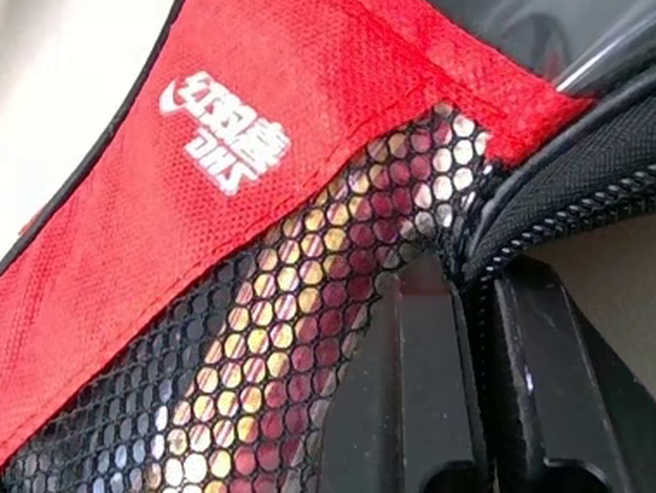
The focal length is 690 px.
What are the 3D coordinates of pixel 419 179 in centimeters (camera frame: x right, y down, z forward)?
(1.3, -0.9, 9.4)

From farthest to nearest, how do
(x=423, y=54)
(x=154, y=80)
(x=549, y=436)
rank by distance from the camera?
(x=154, y=80) → (x=423, y=54) → (x=549, y=436)

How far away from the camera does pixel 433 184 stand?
0.302ft

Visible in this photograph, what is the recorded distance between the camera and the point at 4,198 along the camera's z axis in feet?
0.77

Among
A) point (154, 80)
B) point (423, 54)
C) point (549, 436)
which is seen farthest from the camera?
point (154, 80)

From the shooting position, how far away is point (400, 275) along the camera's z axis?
8.3cm

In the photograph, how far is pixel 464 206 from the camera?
0.09 meters

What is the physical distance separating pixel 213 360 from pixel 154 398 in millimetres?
14

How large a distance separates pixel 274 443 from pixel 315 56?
0.199 feet

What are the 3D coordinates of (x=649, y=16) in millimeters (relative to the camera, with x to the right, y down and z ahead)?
(39, -28, 77)

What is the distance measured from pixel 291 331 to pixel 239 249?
0.02m

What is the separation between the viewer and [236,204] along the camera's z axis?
4.53 inches

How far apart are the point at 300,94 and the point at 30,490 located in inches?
3.41

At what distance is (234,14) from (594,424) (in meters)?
0.10

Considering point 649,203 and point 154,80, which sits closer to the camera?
point 649,203

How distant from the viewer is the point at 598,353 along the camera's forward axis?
68mm

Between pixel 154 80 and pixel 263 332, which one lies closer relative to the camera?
pixel 263 332

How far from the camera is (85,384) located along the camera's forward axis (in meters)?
0.13

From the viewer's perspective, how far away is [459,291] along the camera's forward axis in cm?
8.2

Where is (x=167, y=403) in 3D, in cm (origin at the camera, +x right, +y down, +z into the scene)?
(-2.5, 2.5, 11.3)

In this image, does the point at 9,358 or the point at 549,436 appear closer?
the point at 549,436

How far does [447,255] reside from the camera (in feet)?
0.28

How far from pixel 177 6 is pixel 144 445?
0.292 feet
